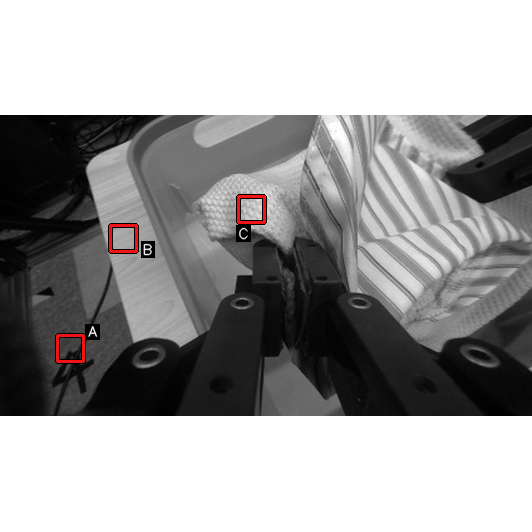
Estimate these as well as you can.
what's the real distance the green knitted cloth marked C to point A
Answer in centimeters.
approximately 114.4 centimetres

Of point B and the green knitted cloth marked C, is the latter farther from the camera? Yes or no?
no

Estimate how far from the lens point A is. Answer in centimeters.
approximately 95.9 centimetres

